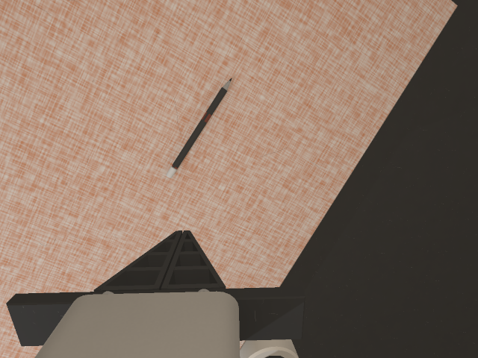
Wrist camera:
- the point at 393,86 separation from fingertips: 32.0 centimetres.
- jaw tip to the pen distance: 18.3 centimetres.
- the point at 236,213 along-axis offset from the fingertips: 18.6 centimetres.
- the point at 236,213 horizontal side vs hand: Right.
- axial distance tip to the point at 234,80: 19.8 centimetres.
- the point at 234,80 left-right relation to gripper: Right.
